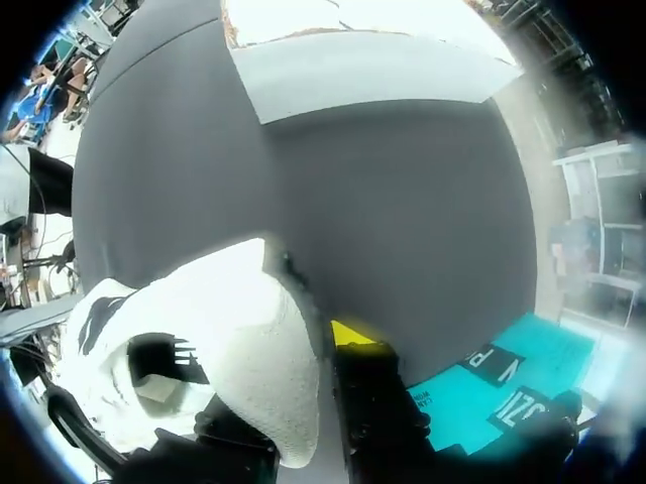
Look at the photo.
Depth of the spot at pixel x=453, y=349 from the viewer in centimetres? 19.4
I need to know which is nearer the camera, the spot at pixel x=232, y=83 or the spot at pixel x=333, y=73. spot at pixel x=333, y=73
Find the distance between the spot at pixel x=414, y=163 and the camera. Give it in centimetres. 18.0
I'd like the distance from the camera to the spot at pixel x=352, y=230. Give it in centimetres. 18.2
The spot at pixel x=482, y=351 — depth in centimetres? 18.6
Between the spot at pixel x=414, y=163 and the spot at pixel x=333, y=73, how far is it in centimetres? 11.4
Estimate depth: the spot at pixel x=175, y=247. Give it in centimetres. 17.8
